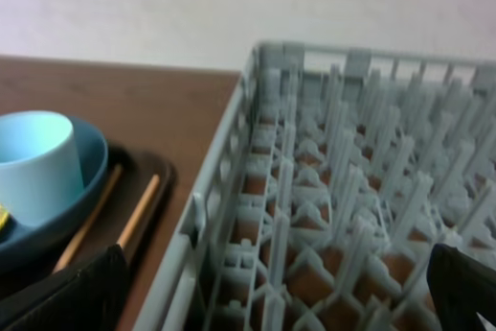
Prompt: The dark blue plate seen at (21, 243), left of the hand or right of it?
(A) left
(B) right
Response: A

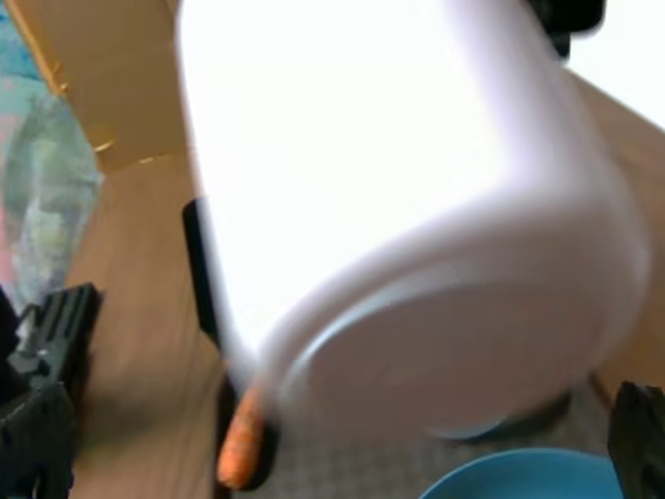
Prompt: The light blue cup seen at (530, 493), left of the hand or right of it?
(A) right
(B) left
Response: A

